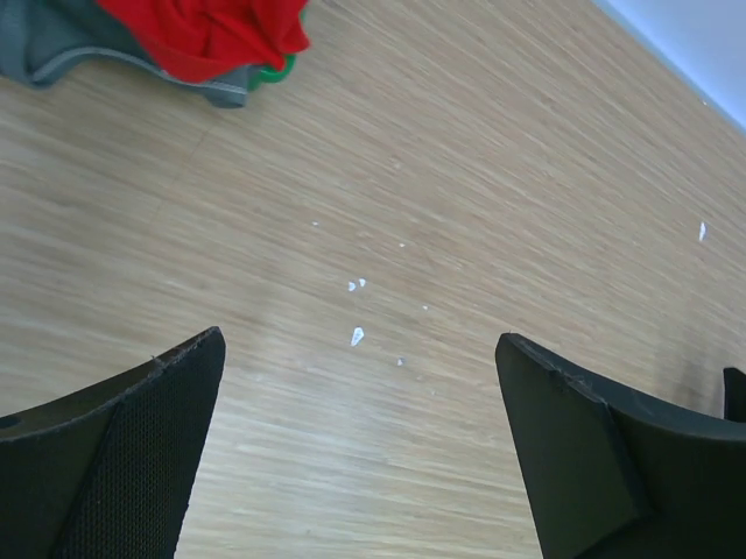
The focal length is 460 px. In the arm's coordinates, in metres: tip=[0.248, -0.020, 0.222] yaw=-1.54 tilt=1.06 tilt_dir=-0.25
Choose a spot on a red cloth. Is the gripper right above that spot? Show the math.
Red cloth: pixel (198, 40)
Going straight down, the gripper lands at: (241, 336)
Gap right in the picture ~ -0.045 m
Gap up in the picture ~ 0.162 m
Picture right, in the arm's axes = (cos(yaw), sin(yaw)) = (cos(-1.54), sin(-1.54)) = (0.031, -1.000)
Picture up, in the arm's axes = (-sin(yaw), cos(yaw)) = (1.000, 0.031)
Move = gap right * picture right + gap up * picture up = -0.045 * (0.031, -1.000) + 0.162 * (1.000, 0.031) = (0.161, 0.050) m
New position = tip + move = (0.248, -0.020) + (0.161, 0.050) = (0.409, 0.030) m
Distance to move = sqrt(0.161**2 + 0.050**2) = 0.169 m
Lined up (within 0.02 m)? 0.169 >= 0.02, so no
